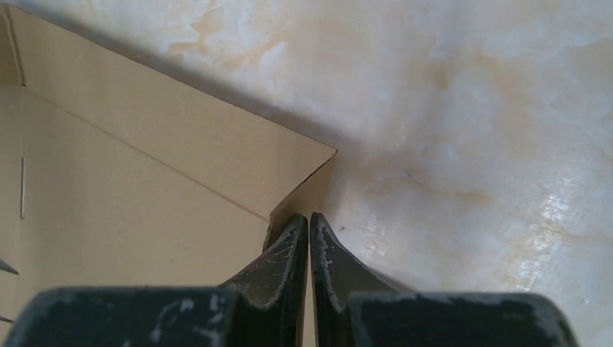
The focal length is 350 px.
[INFO] spatial distance point column 108, row 131 to point column 158, row 270 (centimetres): 10.4
[INFO] point column 510, row 300 camera range (centimetres): 3.3
[INFO] measured depth of point column 558, row 11 (centimetres): 13.0
[INFO] point column 494, row 78 depth estimate (centimetres): 14.4
[INFO] camera-to-point column 108, row 131 distance (centimetres): 24.7
[INFO] point column 243, row 208 camera depth (centimetres): 21.3
